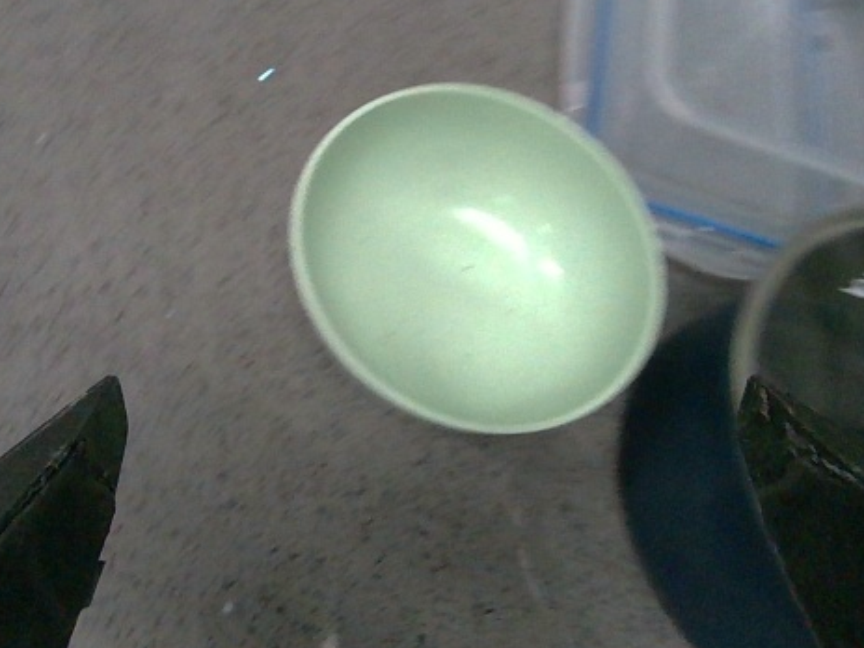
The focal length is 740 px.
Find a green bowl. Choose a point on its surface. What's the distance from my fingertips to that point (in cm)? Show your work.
Where the fingertips would meet: at (416, 397), depth ≈ 10.0 cm
Green bowl: at (479, 263), depth ≈ 32.1 cm
Ahead = object depth − fingertip depth = 32.1 − 10.0 = 22.1 cm
Right of the fingertips ≈ 4.4 cm
Down from the fingertips ≈ -0.8 cm
Total distance = √(ahead² + right² + down²) = √(22.1² + 4.4² + (-0.8)²) = 22.5 cm
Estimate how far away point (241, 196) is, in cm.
32.3
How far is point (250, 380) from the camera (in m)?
0.285
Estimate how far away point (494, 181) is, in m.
0.318
